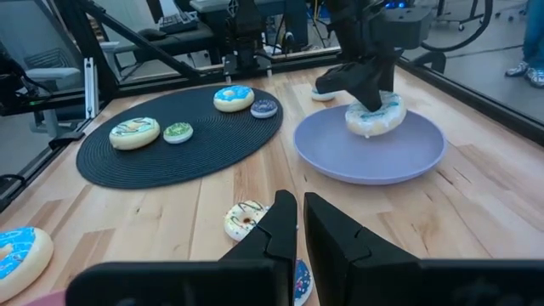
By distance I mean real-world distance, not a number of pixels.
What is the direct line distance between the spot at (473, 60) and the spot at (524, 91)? 0.821 meters
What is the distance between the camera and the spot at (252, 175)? 0.372 meters
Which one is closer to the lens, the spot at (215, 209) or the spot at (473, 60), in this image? The spot at (215, 209)
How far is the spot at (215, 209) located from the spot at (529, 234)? 0.311 meters
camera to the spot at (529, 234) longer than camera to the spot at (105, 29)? No
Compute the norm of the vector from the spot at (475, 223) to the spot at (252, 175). 0.252 meters
